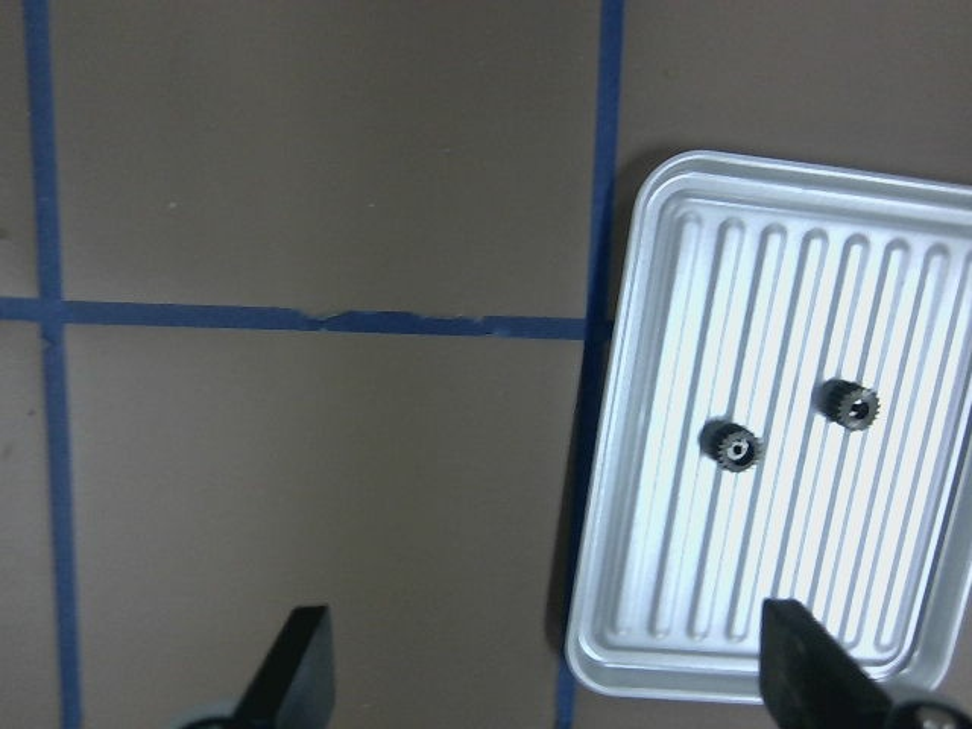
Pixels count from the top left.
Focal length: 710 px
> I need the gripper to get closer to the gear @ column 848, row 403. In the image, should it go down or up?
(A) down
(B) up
(B) up
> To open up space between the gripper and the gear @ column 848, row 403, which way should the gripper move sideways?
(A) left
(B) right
(A) left
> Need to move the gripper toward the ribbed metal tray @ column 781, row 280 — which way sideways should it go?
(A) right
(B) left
(A) right
